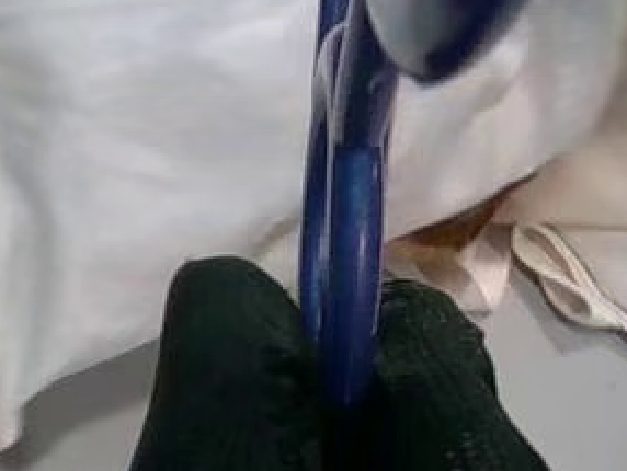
- Distance from the spot at pixel (29, 318) to the spot at pixel (240, 382), in millimetres? Roughly is fine.
- Approx. 154 mm
- Guess how far the spot at pixel (240, 382) is from the lens. Use millimetres. Roughly is fine.
- Approx. 67 mm
- What's the distance from my viewpoint to the spot at pixel (474, 239), in millimetres? Roughly is fine.
- Approx. 317 mm
- Based on this photo, what's the distance between the spot at pixel (303, 469) and the spot at pixel (12, 450), in millimetres? Roughly is fine.
- Approx. 172 mm
- Looking at this photo, would you say the spot at pixel (303, 469) is nearer to the camera than the spot at pixel (597, 185)? Write 1 for yes and 0 for no.
- 1
- How far back from the lens is the spot at pixel (29, 318), in millimetres? Roughly is fine.
- Approx. 207 mm
